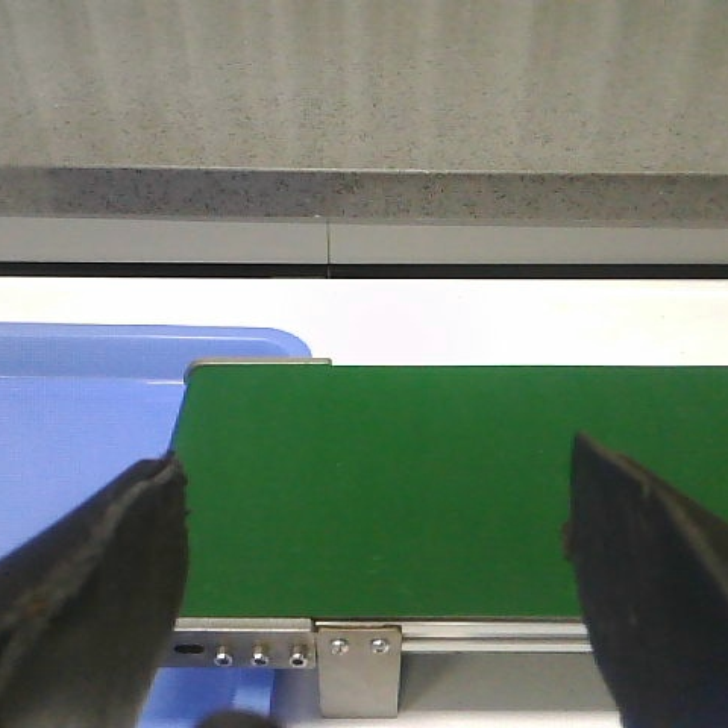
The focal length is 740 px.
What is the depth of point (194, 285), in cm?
58.2
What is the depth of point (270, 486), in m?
0.346
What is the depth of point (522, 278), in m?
0.597
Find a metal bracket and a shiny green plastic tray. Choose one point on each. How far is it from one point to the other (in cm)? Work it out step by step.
Metal bracket: at (358, 655), depth ≈ 29.8 cm
Shiny green plastic tray: at (358, 492), depth ≈ 34.3 cm
Offset across the image ≈ 5.5 cm
Depth offset = 34.3 − 29.8 = 4.5 cm
Straight-line distance = √(offset across the image² + depth offset²) = √(5.5² + 4.5²) = 7.1 cm
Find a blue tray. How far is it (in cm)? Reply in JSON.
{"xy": [14, 417], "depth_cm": 46.8}
